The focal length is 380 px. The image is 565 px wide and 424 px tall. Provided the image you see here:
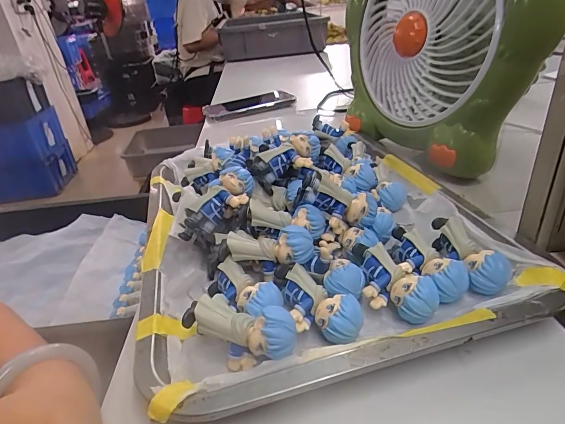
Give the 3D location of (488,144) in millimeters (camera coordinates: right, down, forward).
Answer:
(195, -64, 365)

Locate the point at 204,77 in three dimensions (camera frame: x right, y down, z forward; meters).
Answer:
(-0.418, -0.718, 2.053)

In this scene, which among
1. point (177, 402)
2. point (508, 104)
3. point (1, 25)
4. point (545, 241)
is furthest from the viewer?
point (1, 25)

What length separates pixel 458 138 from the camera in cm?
37.0

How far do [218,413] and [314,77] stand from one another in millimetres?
898

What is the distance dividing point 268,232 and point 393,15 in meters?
0.287

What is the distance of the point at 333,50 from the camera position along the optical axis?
1.382m

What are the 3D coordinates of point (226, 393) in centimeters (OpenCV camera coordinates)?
(-2.7, 8.7, 18.4)

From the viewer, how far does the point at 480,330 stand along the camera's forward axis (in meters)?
0.201

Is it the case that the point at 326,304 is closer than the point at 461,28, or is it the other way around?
the point at 326,304

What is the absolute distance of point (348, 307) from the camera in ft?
0.711

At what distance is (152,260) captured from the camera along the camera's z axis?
0.279m

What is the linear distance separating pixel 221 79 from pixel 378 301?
1.180 metres

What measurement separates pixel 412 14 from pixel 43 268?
0.746 m

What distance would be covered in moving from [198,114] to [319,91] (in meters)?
1.148

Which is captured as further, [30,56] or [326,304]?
[30,56]

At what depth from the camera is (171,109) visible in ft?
7.989

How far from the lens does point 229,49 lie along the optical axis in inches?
51.93

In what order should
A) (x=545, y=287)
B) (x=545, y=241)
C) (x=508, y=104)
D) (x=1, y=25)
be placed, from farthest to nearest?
(x=1, y=25) → (x=508, y=104) → (x=545, y=241) → (x=545, y=287)

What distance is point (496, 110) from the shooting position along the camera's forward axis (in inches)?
13.44

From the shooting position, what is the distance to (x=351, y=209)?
28.1 cm

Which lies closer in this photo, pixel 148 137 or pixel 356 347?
pixel 356 347

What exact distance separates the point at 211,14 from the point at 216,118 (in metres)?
1.366
